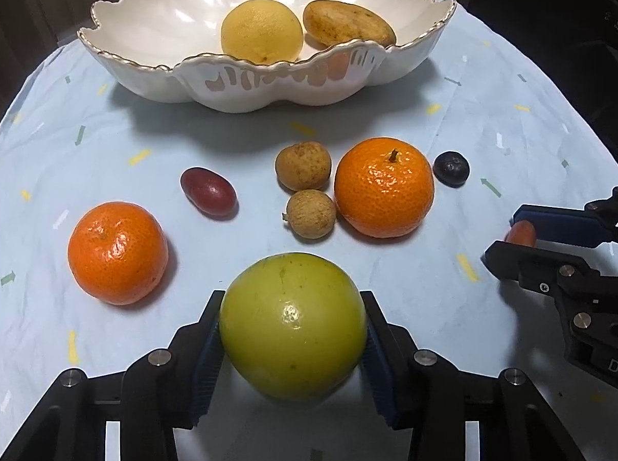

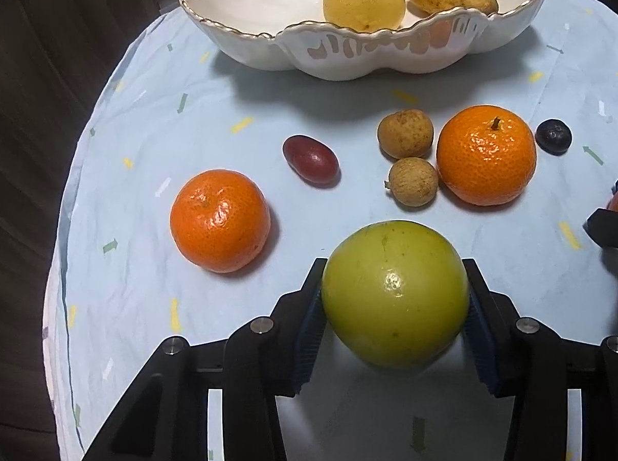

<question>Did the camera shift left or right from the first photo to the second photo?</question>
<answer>Left.</answer>
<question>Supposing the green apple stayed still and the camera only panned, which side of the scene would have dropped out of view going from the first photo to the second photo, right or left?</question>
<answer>Right.</answer>
